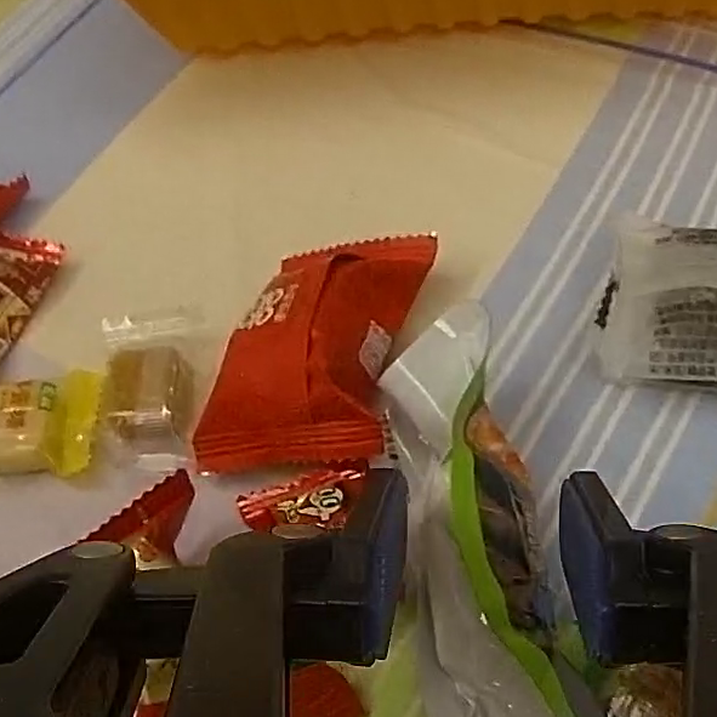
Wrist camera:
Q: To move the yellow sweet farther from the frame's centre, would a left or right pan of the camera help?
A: right
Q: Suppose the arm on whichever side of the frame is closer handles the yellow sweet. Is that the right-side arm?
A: no
